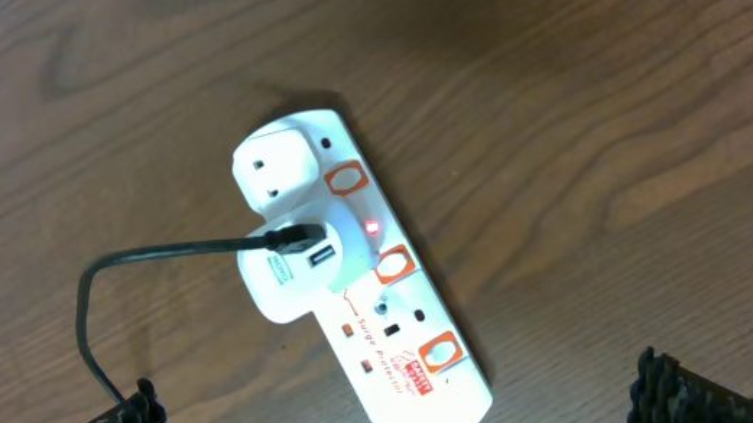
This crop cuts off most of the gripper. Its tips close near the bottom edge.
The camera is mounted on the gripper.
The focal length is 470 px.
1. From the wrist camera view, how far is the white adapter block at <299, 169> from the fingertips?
18.7 cm
